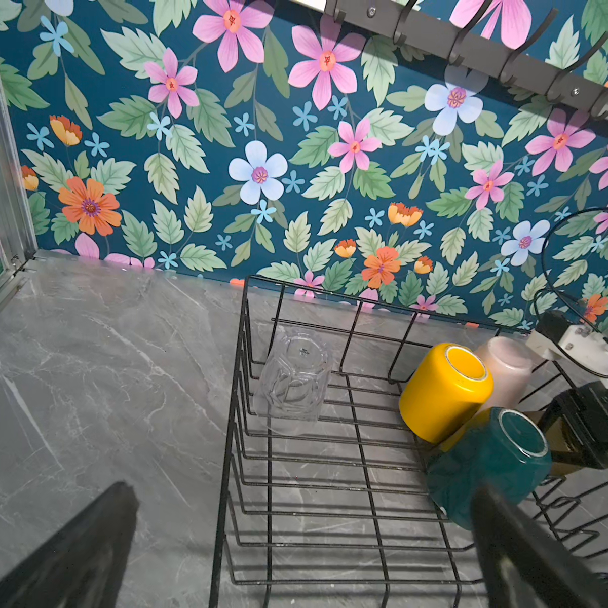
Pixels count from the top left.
To line up the gripper with the yellow mug near (447, 391), which way, left or right, should the yellow mug near (447, 391) be moved in the camera's view? Return JSON. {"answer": "left"}
Which direction of camera yaw, right or left, would bring the yellow mug near (447, 391) closer to the middle of the image? Return JSON. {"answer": "right"}
